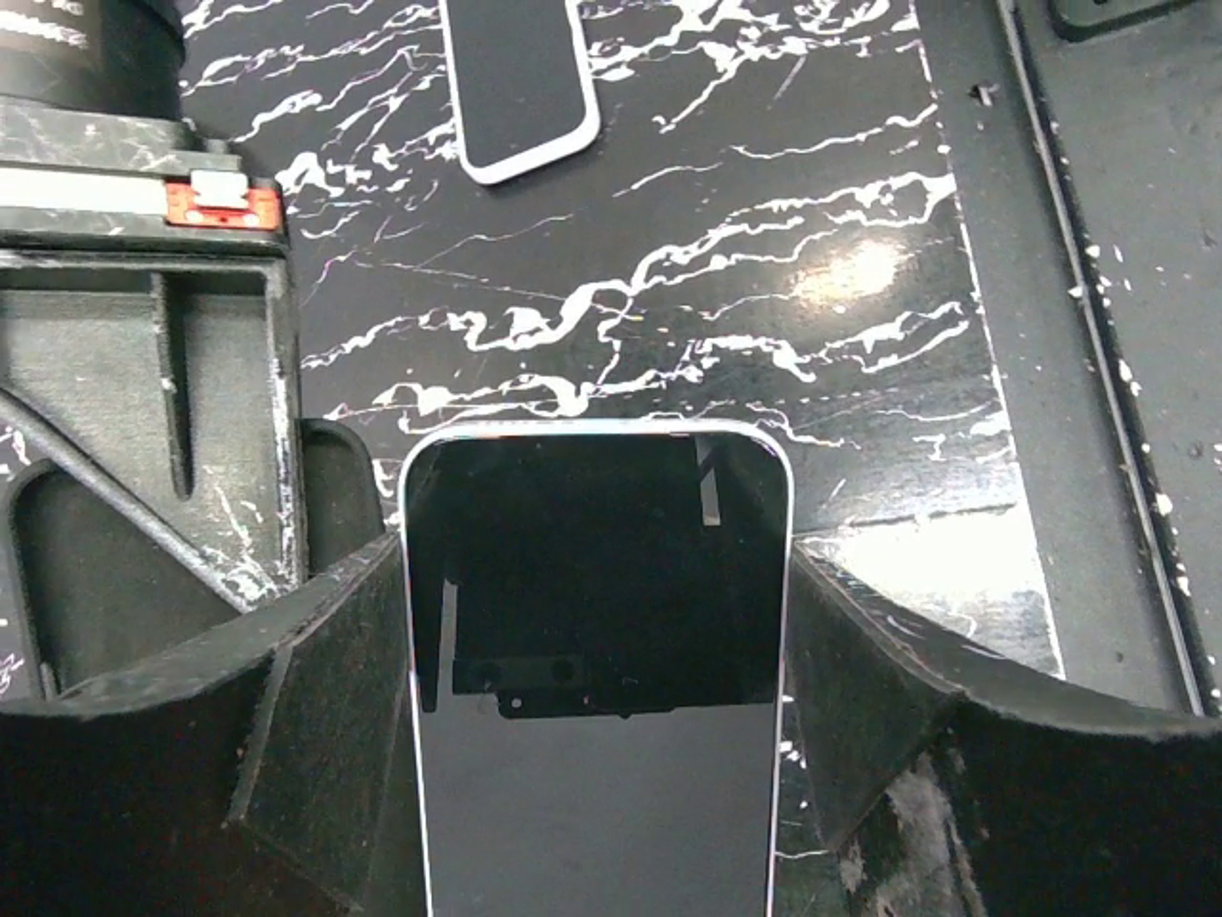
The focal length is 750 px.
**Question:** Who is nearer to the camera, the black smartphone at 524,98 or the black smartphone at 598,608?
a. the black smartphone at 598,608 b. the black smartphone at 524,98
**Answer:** a.

